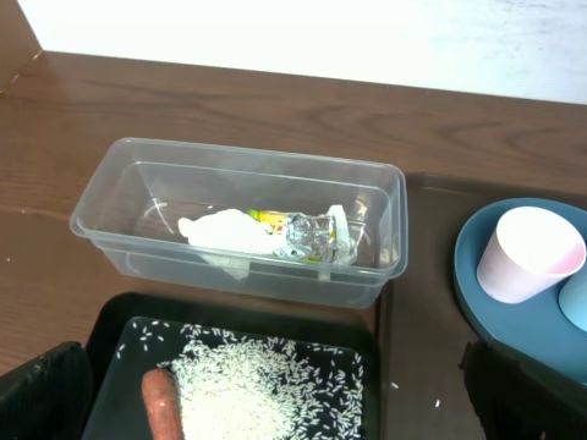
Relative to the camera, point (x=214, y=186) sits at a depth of 0.470 m.
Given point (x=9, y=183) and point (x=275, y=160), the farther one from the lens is point (x=9, y=183).
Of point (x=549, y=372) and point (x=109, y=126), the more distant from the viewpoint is point (x=109, y=126).
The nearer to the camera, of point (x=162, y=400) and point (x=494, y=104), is point (x=162, y=400).
